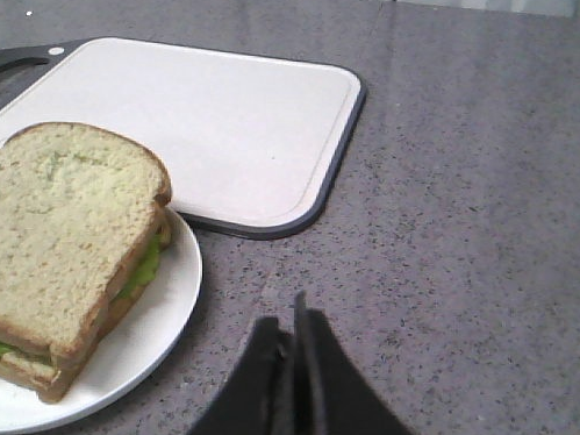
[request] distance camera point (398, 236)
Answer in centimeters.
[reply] 39.8 cm
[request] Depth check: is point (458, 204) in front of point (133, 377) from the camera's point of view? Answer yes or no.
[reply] no
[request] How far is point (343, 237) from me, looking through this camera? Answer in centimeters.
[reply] 39.7 cm
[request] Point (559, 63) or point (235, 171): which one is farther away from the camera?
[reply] point (559, 63)
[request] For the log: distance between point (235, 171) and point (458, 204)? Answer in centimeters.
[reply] 16.9 cm
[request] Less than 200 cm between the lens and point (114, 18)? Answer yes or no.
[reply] yes
